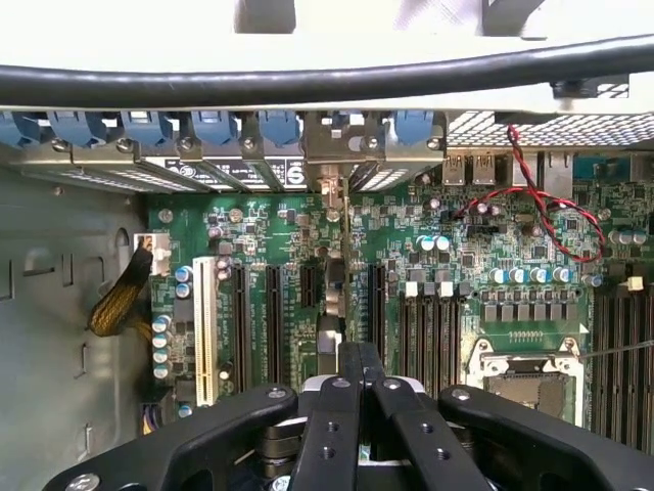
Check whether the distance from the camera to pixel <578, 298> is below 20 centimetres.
No.
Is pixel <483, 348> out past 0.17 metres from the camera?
Yes.
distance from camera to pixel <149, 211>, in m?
0.240 metres.
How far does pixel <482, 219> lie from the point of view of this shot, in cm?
24.6 centimetres.
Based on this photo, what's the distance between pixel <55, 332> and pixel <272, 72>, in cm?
14.6 centimetres.
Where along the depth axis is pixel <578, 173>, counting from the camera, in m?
0.242 metres.
